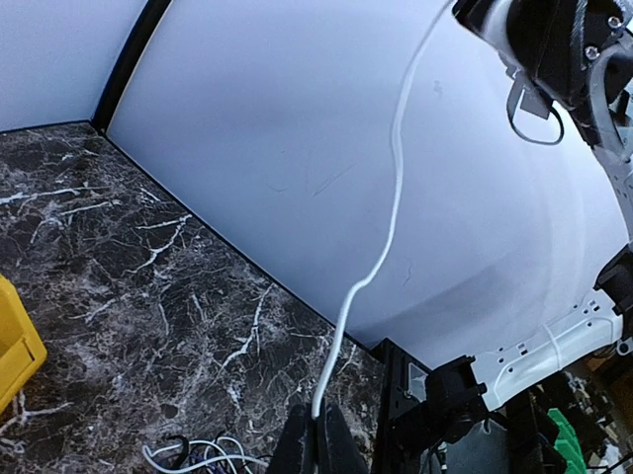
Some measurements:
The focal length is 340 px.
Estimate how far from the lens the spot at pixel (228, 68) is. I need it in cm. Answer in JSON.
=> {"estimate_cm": 51.4}
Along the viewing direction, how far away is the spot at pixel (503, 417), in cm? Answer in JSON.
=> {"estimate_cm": 62.5}
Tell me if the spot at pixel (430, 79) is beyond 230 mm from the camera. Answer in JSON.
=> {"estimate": true}
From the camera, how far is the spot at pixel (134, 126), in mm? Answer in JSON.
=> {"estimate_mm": 590}
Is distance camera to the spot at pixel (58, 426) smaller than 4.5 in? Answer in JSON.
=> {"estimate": false}
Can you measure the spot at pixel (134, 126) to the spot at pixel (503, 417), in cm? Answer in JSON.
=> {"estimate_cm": 102.8}
